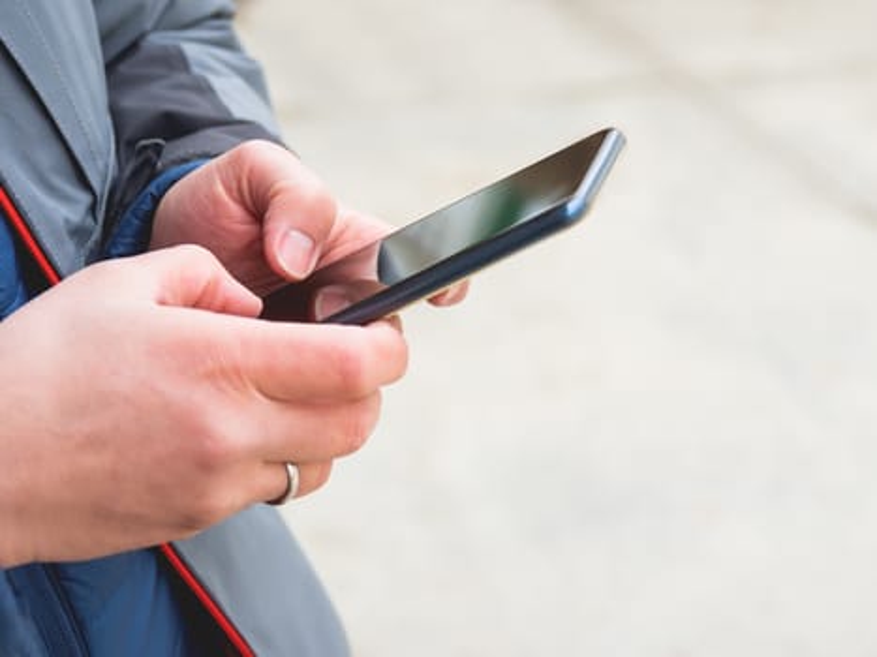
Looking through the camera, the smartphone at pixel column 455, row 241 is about 55.3 centimeters away.
